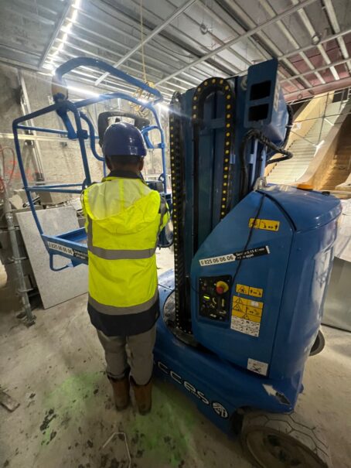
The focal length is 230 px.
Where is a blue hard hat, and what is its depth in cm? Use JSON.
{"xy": [123, 141], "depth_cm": 131.2}
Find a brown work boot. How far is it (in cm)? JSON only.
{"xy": [143, 396], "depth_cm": 165.3}
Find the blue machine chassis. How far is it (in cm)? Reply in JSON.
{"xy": [216, 375], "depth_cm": 139.2}
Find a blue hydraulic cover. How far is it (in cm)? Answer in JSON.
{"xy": [265, 279], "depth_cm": 111.0}
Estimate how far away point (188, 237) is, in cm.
157.2
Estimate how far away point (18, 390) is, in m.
1.96
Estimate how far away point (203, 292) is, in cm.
132.0
